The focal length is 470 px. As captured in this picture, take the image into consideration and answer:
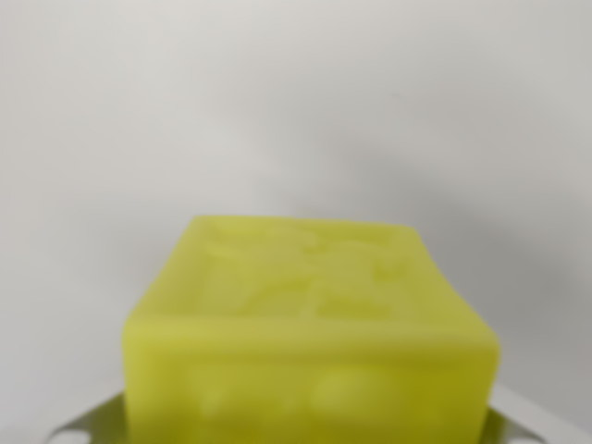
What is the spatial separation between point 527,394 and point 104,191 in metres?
0.211

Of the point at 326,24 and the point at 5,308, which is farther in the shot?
the point at 5,308

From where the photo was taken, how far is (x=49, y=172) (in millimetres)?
189

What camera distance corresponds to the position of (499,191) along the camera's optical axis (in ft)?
0.635

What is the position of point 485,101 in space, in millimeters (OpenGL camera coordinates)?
(71, 47, -183)

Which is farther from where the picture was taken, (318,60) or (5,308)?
(5,308)

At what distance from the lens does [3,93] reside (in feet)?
0.589

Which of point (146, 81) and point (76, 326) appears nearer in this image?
point (146, 81)

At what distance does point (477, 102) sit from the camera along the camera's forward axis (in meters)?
0.183

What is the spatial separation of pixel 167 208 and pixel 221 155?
3.2 centimetres

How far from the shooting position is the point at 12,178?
189mm

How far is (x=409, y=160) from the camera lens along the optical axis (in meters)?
0.190

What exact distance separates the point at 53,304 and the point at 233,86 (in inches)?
4.86

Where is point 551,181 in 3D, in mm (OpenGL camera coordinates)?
(101, 17, -192)

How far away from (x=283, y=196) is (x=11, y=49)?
0.115 meters

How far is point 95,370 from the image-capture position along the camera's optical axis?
8.52 inches

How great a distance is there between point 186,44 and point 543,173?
14.9 centimetres

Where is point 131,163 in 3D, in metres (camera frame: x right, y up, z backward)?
(-0.069, 0.024, -0.189)

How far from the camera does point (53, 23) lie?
173mm

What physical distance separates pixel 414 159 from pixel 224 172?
7.7 cm

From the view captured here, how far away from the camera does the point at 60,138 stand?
18.5 centimetres
